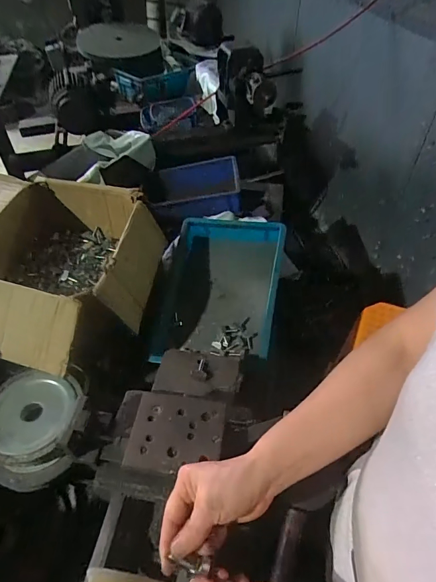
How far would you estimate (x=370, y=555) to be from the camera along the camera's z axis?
1.018 feet

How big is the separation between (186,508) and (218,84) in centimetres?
146.5

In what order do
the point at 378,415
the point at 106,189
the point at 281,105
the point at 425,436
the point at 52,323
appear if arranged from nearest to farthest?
the point at 425,436 → the point at 378,415 → the point at 52,323 → the point at 106,189 → the point at 281,105

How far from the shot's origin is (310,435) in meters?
0.361

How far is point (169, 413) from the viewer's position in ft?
1.559

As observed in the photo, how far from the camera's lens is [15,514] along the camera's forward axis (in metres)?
0.601

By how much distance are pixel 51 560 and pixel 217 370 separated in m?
0.384

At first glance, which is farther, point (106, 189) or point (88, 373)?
point (106, 189)

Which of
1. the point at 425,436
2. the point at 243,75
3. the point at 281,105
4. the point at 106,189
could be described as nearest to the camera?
the point at 425,436

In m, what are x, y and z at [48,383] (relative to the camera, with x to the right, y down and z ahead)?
(-0.295, 0.161, 0.659)

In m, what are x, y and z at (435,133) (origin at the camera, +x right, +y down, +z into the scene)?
(0.691, -0.500, 1.204)

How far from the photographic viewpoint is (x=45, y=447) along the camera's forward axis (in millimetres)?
579

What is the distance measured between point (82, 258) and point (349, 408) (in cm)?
69.9

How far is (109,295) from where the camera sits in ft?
2.279

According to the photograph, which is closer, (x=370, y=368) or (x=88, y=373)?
(x=370, y=368)

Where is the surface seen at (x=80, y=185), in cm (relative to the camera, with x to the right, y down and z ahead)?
(-31.3, -23.9, 86.4)

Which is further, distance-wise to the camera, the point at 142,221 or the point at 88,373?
the point at 142,221

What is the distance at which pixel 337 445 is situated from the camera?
0.362m

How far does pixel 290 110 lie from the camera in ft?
4.811

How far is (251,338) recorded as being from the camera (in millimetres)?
817

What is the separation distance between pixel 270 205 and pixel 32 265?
738 millimetres

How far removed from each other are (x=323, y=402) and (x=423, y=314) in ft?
0.424

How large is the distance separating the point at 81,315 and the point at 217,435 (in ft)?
1.190
